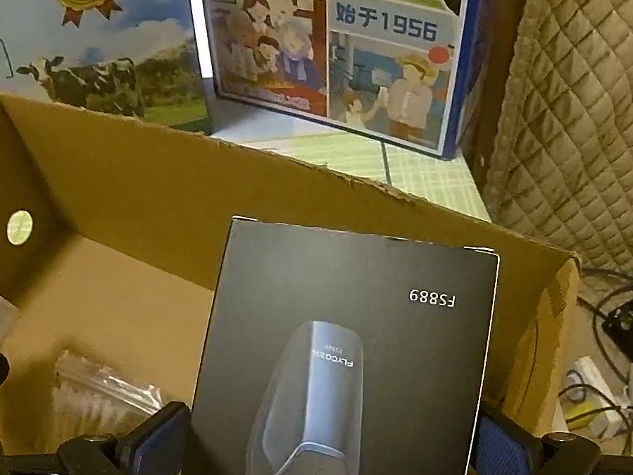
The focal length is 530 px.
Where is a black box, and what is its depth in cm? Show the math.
Location: (335, 408)
Edge pixels: (198, 379), (475, 421)
Apparent size = √((475 − 198)² + (421 − 379)²) = 280 px
Physical size ≈ 6.2 cm
Distance from the camera = focal length × physical size / apparent size = 530 × 6.2 / 280 = 11.7 cm
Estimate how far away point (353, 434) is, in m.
0.107
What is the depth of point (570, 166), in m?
0.518
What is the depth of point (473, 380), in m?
0.109
